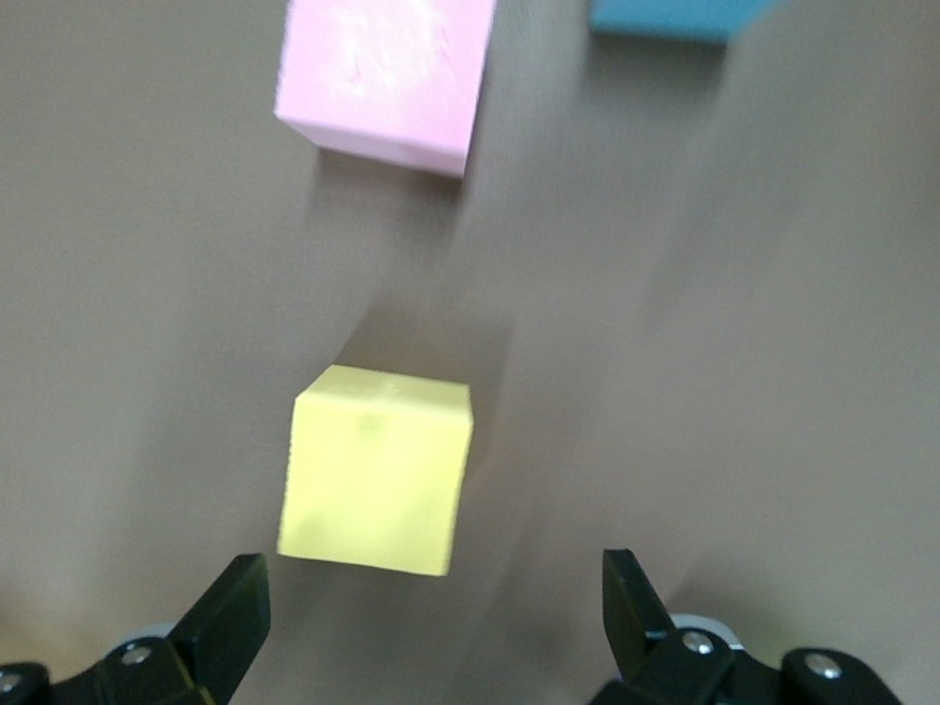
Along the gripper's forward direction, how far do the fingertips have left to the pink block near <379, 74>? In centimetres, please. 3.3 centimetres
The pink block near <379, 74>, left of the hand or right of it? Left
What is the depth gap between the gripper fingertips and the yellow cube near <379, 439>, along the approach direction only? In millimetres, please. 41 millimetres
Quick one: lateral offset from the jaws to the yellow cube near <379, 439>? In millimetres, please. Left 22 millimetres
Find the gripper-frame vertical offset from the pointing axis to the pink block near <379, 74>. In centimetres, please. Up 14.6 centimetres
